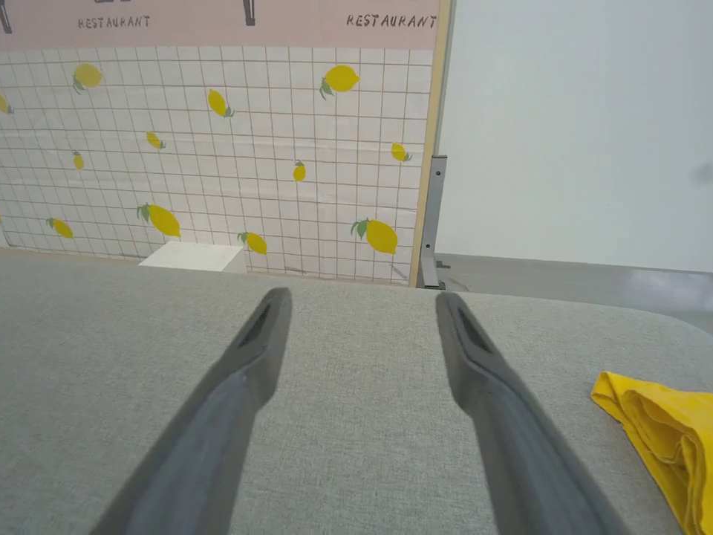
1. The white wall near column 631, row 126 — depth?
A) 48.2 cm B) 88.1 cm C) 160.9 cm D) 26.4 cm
B) 88.1 cm
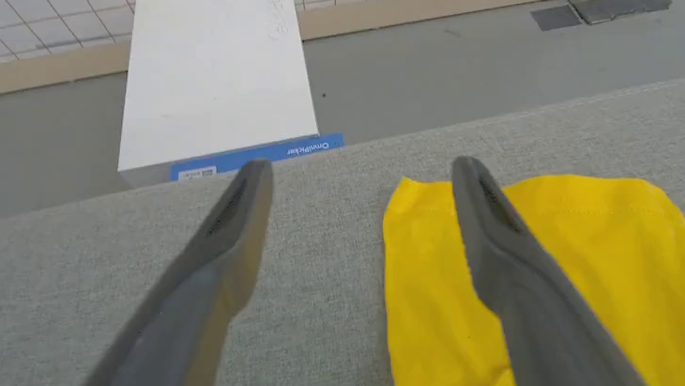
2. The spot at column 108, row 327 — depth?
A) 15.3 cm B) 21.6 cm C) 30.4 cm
B) 21.6 cm
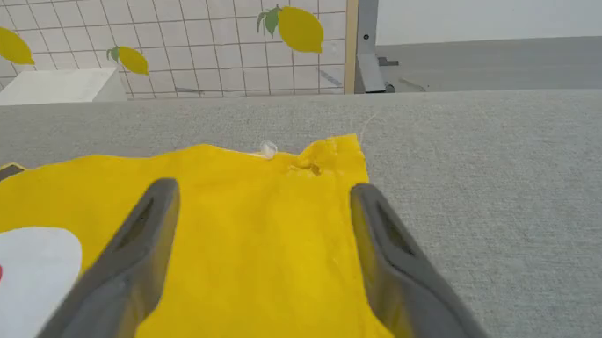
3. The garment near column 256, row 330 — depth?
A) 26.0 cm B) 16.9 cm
B) 16.9 cm
